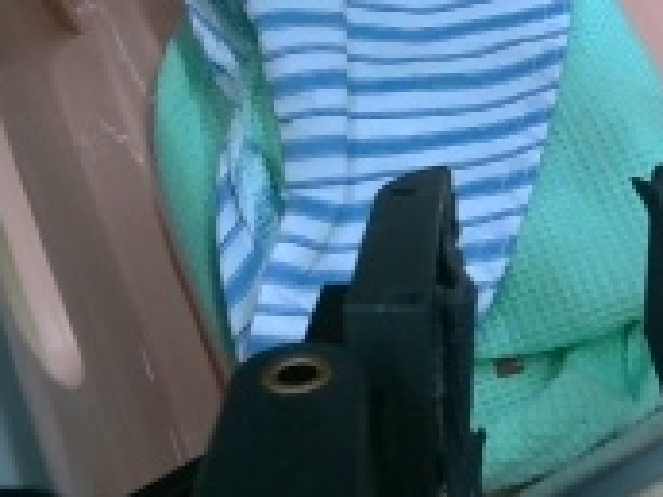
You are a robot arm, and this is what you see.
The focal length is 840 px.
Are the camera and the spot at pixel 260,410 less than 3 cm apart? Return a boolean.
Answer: False
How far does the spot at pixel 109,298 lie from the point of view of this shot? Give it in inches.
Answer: About 8.2 in.
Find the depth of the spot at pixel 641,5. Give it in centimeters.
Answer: About 23.3 cm.
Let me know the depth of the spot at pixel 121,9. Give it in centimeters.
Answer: About 24.5 cm.
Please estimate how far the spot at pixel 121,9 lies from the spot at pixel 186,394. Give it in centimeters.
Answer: About 11.2 cm.
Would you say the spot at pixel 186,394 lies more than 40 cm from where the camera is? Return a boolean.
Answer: False
